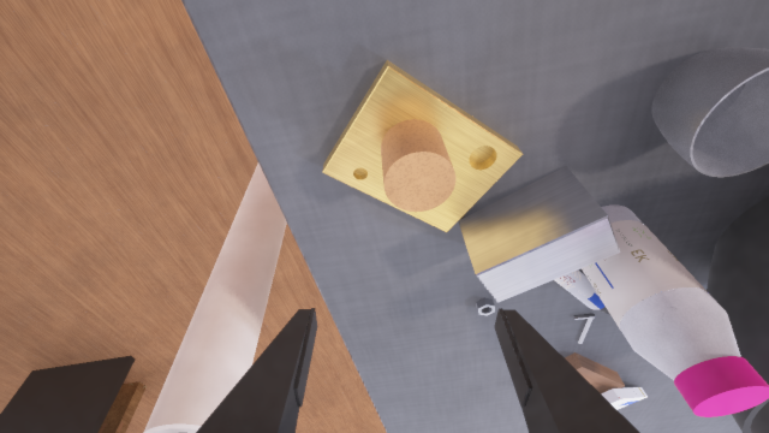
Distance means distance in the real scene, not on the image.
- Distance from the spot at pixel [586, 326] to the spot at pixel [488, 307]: 10cm
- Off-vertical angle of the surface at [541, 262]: 90°
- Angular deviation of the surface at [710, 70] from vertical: 8°
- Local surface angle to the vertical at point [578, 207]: 0°
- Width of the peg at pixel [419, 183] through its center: 3cm
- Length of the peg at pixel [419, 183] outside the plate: 3cm
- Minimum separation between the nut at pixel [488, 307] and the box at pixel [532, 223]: 6cm
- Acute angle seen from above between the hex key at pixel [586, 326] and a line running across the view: 84°
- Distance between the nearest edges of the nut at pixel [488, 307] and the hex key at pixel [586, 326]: 8cm
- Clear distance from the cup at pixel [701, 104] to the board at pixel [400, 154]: 7cm
